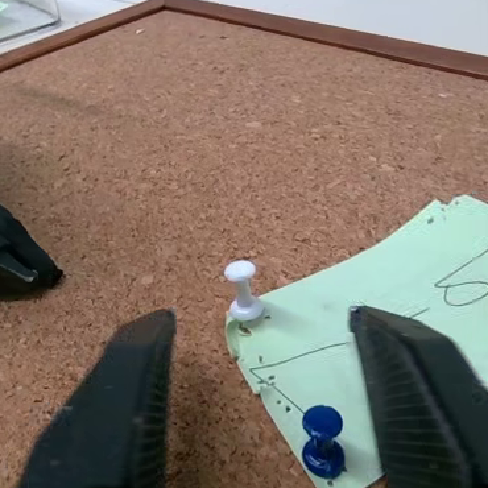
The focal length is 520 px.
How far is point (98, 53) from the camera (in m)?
0.262
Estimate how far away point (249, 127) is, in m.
0.190
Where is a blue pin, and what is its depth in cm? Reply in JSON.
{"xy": [323, 438], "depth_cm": 8.8}
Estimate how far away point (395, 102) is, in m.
0.196
